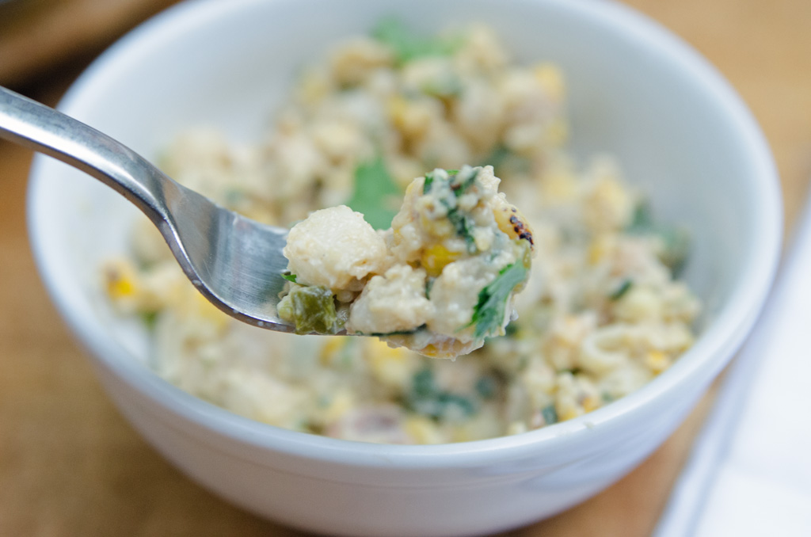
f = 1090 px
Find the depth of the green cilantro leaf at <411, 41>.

247 millimetres.

